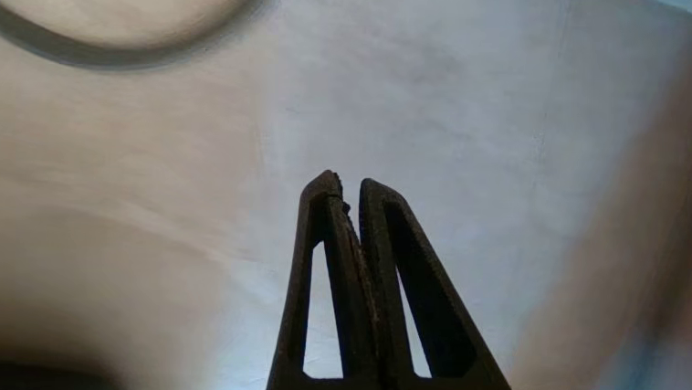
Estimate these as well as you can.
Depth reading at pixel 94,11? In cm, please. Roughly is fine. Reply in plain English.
The distance between the lens and pixel 94,11 is 40 centimeters.

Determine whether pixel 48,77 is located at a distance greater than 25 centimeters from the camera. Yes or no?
Yes.

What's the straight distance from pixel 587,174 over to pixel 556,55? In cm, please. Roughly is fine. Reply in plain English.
As the crow flies, pixel 587,174 to pixel 556,55 is 17 centimeters.

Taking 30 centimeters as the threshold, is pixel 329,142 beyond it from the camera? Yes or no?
Yes.

